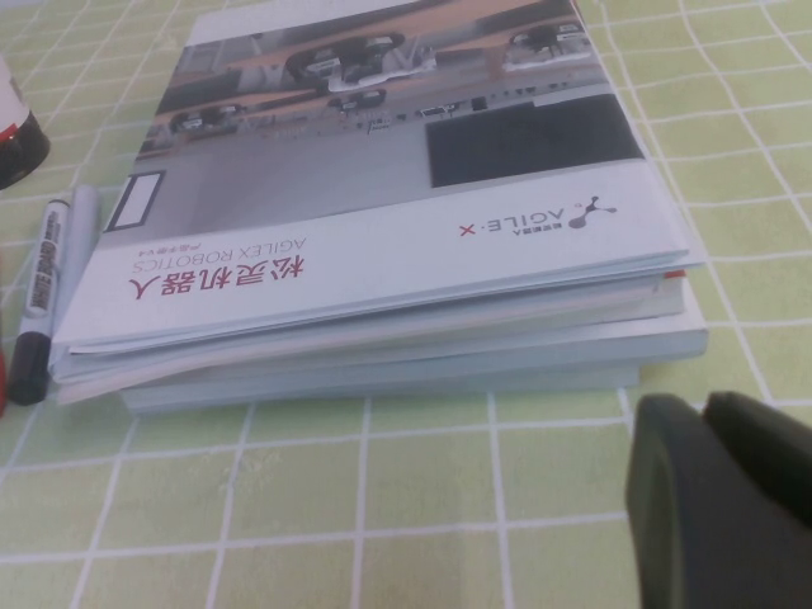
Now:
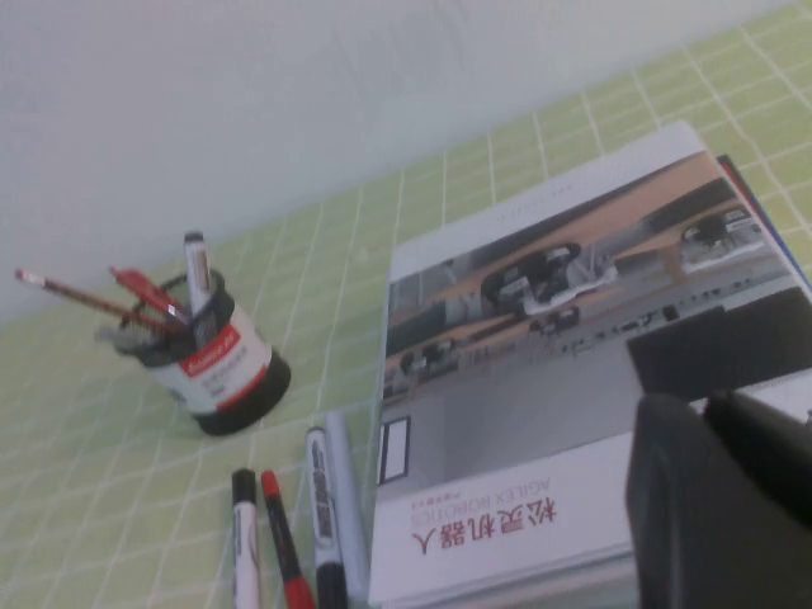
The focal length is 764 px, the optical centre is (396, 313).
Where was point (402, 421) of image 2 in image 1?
[155, 175]
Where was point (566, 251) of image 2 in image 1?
[388, 40]
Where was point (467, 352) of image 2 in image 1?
[251, 118]
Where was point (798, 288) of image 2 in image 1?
[613, 95]
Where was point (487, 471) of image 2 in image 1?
[239, 227]
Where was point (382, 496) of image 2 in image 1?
[106, 242]
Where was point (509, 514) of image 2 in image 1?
[250, 268]
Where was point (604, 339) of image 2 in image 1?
[404, 120]
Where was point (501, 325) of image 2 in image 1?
[298, 98]
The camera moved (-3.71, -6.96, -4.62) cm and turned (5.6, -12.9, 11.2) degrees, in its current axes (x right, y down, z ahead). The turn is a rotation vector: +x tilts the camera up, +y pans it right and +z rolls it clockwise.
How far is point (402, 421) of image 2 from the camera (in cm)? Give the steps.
Match in image 1: (155, 175)
Lens distortion: small
With the camera's turn undone = (155, 175) rotated by (-5.6, 12.9, -11.2) degrees = (321, 286)
Disparity in y = 286 - 421 = -135 px
Pixels from centre = 286 - 313 = -27 px
Depth = (focal length · move down - pixels from centre · move ahead) / disparity = (764 · (-6.96) - (-27) · (-4.62)) / (-135) = (-5317.44 - 124.74) / (-135) = -5442.18 / (-135) = 40.3 cm
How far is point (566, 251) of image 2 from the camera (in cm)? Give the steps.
Match in image 1: (388, 40)
Lens distortion: small
With the camera's turn undone = (388, 40) rotated by (-5.6, 12.9, -11.2) degrees = (514, 108)
Disparity in y = 108 - 251 = -143 px
Pixels from centre = 108 - 313 = -205 px
Depth = (focal length · move down - pixels from centre · move ahead) / disparity = (764 · (-6.96) - (-205) · (-4.62)) / (-143) = (-5317.44 - 947.1) / (-143) = -6264.54 / (-143) = 43.8 cm
